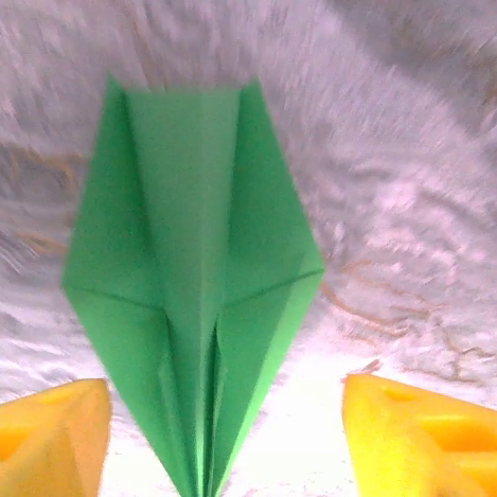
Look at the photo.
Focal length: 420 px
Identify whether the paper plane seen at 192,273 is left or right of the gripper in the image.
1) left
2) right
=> 1
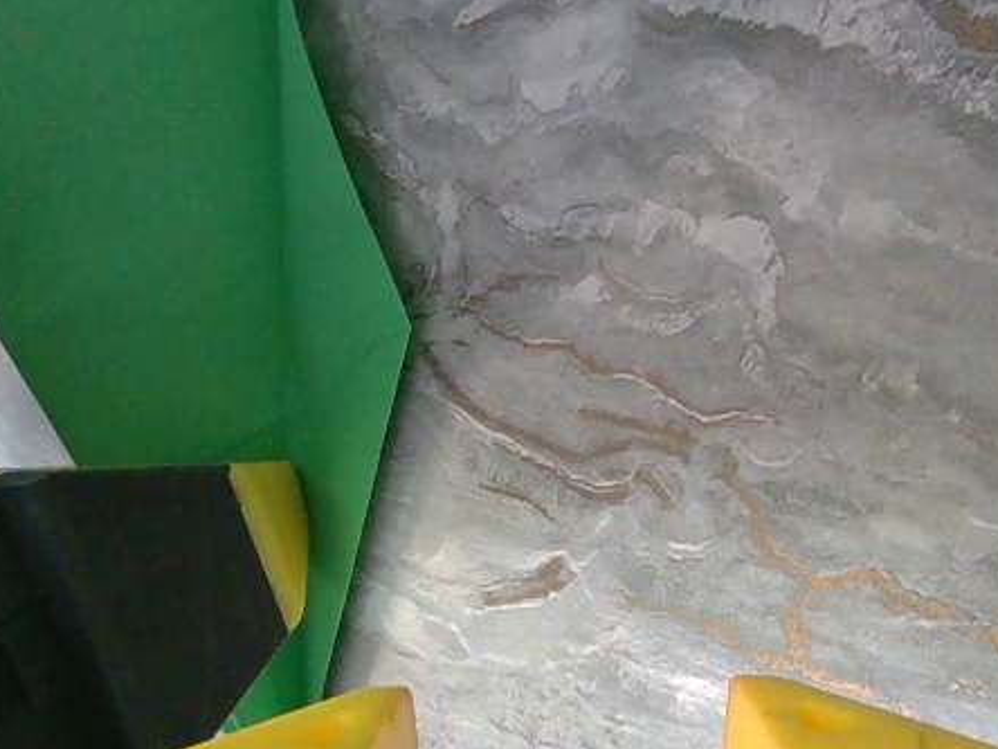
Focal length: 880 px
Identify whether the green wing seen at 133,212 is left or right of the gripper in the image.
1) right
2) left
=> 2
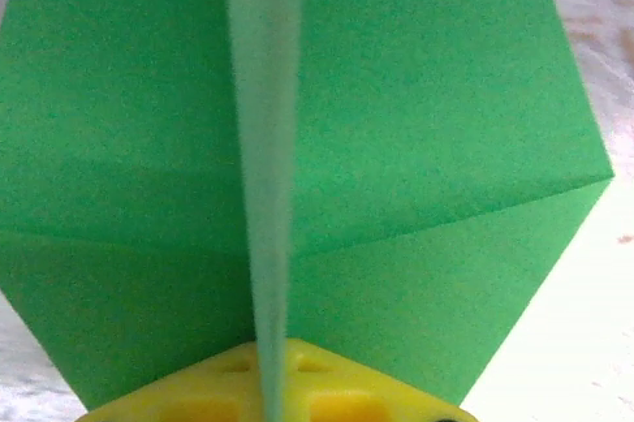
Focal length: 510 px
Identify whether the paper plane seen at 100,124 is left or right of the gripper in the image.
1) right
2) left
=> 2
